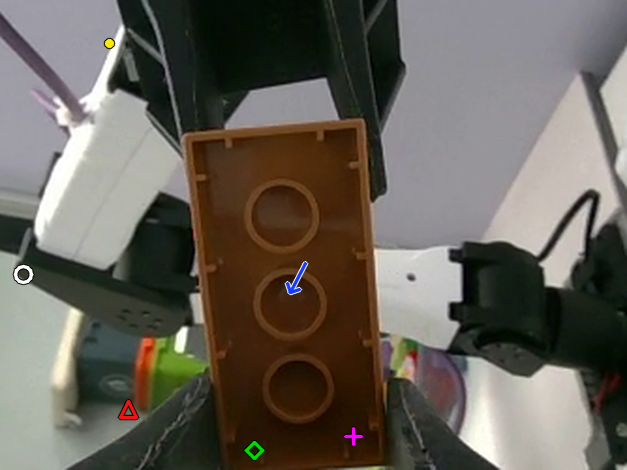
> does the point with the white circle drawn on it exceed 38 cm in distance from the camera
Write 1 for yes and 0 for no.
1
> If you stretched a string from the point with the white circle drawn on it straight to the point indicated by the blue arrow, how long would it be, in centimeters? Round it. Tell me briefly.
Around 42 cm.
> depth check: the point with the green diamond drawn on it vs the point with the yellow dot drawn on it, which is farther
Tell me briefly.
The point with the yellow dot drawn on it, it's more distant.
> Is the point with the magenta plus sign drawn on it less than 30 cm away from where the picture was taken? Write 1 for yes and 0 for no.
1
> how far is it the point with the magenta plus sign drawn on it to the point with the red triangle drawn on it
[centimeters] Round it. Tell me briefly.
It comes to 278 cm.
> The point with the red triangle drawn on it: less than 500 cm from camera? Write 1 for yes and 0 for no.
1
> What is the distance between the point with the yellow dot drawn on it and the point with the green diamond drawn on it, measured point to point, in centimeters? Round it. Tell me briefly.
About 68 cm apart.
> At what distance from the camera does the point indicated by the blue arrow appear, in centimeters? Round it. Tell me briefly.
13 cm, roughly.
